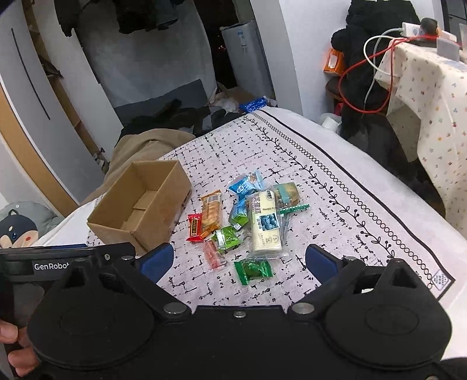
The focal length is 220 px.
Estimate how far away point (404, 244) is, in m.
0.269
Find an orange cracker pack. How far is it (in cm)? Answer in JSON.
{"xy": [211, 212], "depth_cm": 41.2}
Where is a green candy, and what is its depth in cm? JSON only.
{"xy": [254, 271], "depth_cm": 30.5}
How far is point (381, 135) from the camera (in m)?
0.735
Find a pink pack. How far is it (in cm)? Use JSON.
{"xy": [213, 254], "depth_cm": 34.9}
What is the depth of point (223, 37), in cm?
140.5
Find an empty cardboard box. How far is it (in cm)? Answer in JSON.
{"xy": [140, 205], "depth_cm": 50.6}
